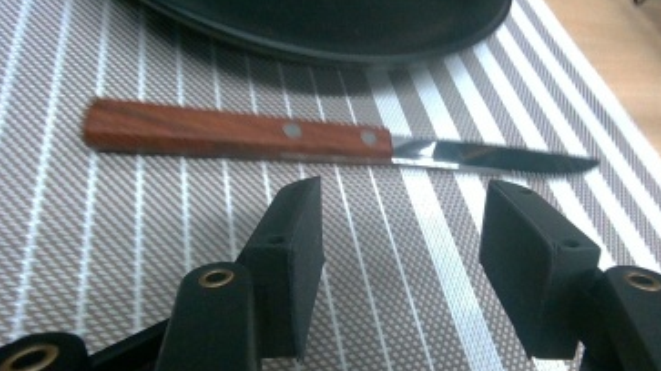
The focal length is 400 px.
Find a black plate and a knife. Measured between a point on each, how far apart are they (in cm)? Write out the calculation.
Black plate: pixel (383, 22), depth ≈ 18.5 cm
Knife: pixel (128, 126), depth ≈ 12.0 cm
Difference in the image plane ≈ 10.1 cm
Depth difference = 18.5 - 12.0 = 6.5 cm
Distance = sqrt(difference in the image plane^2 + depth difference^2) = sqrt(10.1^2 + 6.5^2) = 12.0 cm
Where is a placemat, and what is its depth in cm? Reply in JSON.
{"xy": [102, 222], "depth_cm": 11.2}
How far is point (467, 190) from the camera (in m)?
0.157
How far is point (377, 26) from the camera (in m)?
0.181
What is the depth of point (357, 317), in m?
0.118
